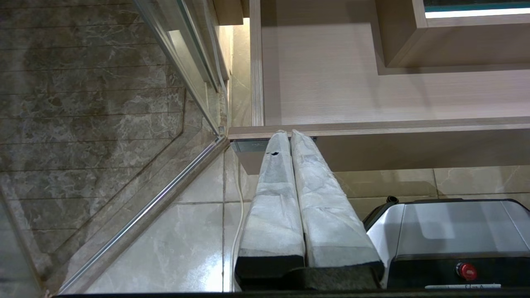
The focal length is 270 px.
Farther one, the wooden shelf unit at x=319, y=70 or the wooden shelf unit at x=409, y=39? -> The wooden shelf unit at x=319, y=70, I'd say.
